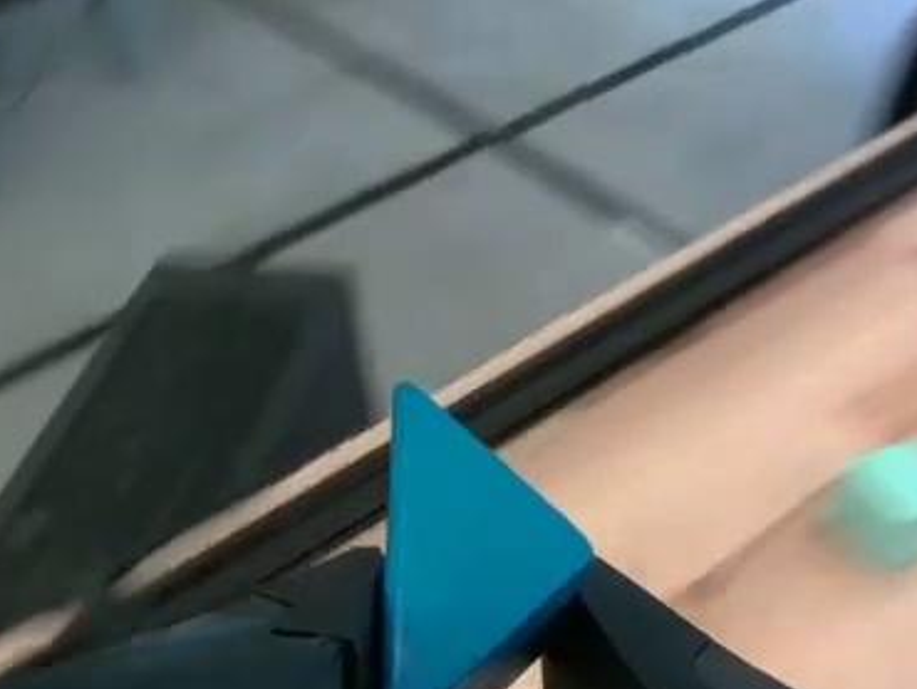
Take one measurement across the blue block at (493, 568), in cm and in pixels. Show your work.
True span ≈ 1.9 cm
Endpoints: (388, 564), (578, 573)
Span in the image = √((578 − 388)² + (573 − 564)²) = 190 px
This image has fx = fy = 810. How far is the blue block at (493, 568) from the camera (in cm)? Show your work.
Depth = focal length × true span ÷ span in the image = 810 × 1.9 ÷ 190 = 8.1 cm
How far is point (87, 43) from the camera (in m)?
2.825
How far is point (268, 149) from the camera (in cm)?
217.8
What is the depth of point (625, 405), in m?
0.356
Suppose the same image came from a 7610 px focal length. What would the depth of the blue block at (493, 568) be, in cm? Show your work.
Depth = focal length × true span ÷ span in the image = 7610 × 1.9 ÷ 190 = 76.1 cm
